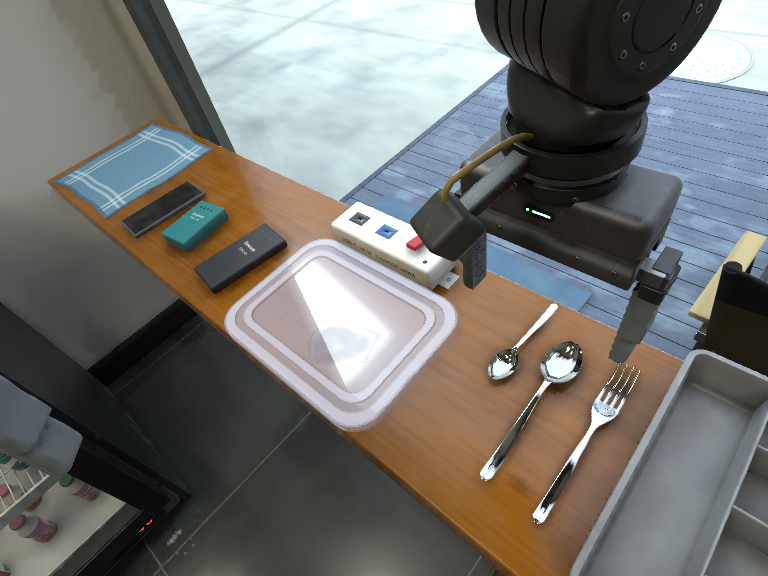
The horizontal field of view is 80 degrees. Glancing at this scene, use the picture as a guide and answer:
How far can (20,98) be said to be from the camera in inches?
43.01

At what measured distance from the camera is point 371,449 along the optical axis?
0.50 metres

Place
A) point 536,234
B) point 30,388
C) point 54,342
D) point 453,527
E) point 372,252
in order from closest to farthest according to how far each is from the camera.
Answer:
point 536,234
point 453,527
point 372,252
point 30,388
point 54,342

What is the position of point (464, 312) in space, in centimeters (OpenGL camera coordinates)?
(10.5, -3.2, -59.9)

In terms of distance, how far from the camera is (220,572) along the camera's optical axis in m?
1.14

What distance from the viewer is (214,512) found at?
4.058 ft

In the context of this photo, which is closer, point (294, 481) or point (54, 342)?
point (294, 481)

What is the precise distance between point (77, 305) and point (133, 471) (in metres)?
0.61

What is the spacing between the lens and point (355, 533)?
1.14m

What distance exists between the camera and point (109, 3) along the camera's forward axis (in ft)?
3.68

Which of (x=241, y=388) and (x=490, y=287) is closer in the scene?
(x=490, y=287)

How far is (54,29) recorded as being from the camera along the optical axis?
3.562 ft

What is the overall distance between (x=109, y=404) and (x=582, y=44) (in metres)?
1.54

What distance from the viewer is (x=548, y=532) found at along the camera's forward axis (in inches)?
16.59

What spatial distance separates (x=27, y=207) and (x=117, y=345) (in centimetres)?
54.2

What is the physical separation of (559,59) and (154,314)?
66.58 inches

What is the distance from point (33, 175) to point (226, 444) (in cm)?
88.8

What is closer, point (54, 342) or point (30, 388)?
point (30, 388)

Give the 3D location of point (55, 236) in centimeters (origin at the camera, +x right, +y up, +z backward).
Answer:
(-91.3, 14.3, -127.3)

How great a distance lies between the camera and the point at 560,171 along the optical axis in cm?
21.6

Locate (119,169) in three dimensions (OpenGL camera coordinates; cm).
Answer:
(-58.1, 26.0, -100.5)

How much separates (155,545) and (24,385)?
0.64 meters

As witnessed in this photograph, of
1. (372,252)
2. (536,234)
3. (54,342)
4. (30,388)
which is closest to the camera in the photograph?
(536,234)
